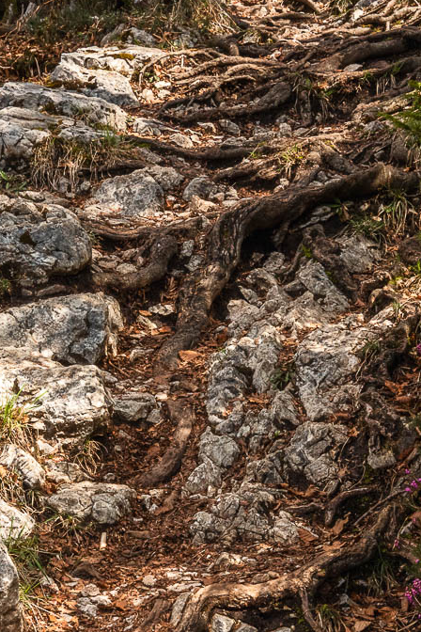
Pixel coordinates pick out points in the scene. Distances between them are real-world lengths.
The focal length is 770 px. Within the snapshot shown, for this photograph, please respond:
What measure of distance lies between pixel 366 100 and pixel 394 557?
629 cm

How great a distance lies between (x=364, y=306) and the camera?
20.6ft

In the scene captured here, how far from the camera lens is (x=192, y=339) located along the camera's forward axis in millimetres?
6606

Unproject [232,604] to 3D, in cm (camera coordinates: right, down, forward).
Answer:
(12, 160, 419)

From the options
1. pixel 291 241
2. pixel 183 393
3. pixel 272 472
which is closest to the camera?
pixel 272 472

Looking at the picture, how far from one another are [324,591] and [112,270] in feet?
12.2

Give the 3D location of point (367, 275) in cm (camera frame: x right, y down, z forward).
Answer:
(136, -35, 663)

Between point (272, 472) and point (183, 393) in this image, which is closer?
point (272, 472)

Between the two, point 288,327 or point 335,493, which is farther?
point 288,327

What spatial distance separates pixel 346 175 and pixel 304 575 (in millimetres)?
4283

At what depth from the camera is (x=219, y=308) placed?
696cm

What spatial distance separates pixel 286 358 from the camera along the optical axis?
19.6 ft

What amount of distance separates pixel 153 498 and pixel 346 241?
2988 mm

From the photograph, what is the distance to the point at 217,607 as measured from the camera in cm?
418

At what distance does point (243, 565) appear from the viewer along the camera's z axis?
4573 millimetres

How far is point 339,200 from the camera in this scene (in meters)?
7.24

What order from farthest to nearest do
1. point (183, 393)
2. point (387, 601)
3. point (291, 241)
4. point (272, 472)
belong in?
point (291, 241) > point (183, 393) > point (272, 472) > point (387, 601)

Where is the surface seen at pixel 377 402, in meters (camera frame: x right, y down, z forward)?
(1.13, 0.59, 5.13)

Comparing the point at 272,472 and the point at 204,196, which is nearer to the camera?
the point at 272,472

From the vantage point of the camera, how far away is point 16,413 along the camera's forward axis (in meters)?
5.35

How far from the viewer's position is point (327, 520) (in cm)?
470

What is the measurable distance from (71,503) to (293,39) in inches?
325

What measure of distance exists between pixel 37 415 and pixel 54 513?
747mm
